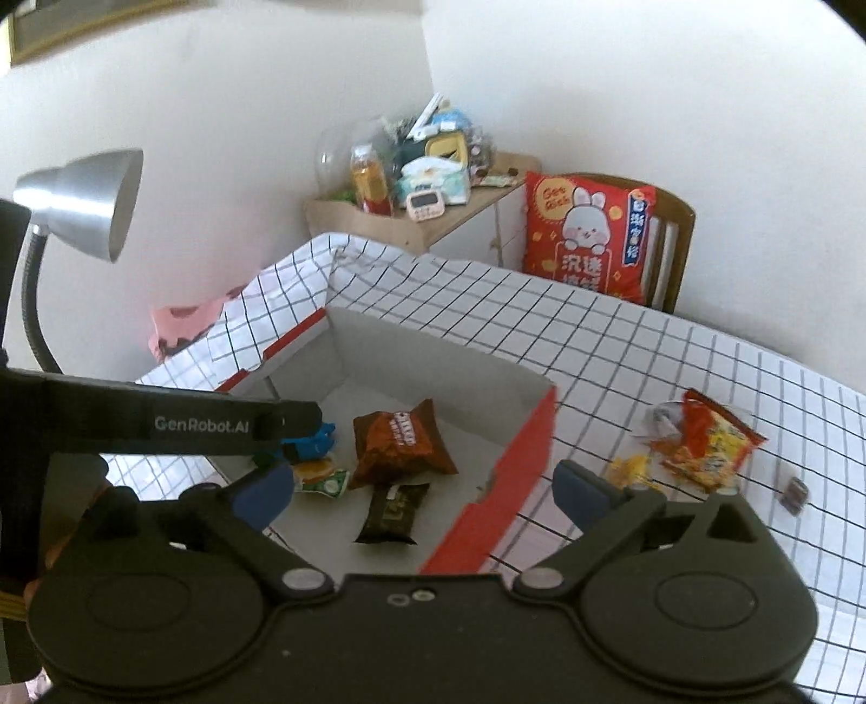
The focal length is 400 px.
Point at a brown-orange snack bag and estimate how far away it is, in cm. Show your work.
Pixel: (398, 442)
Edges: (356, 448), (440, 436)
Apparent span = √((440 − 356)² + (448 − 436)²) = 85 px
Real span ≈ 8.3 cm
Distance = focal length × real span ÷ apparent span = 400 × 8.3 ÷ 85 = 39.1 cm
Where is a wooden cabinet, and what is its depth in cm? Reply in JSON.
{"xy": [409, 228], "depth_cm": 72.7}
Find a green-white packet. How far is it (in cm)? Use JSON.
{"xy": [324, 485], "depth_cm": 35.6}
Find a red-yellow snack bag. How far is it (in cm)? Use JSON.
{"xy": [709, 447], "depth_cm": 28.3}
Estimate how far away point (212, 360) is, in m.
0.57
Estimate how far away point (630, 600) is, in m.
0.05
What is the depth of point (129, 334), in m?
0.62
